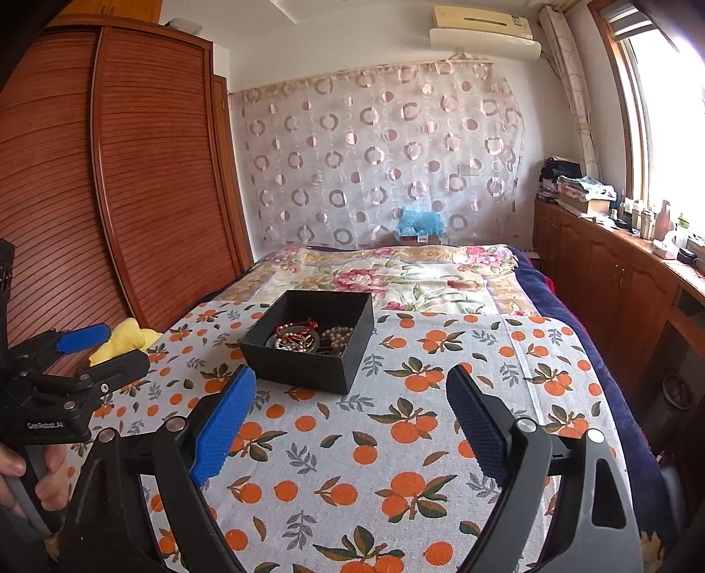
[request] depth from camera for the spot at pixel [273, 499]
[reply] I'd estimate 17.6 centimetres.
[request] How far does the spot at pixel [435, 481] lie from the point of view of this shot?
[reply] Estimated at 17.8 centimetres.
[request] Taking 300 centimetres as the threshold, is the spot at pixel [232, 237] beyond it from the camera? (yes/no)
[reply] no
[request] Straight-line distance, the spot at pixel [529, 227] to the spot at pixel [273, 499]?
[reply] They're about 233.0 centimetres apart.
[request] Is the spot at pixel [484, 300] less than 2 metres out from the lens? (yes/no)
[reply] yes
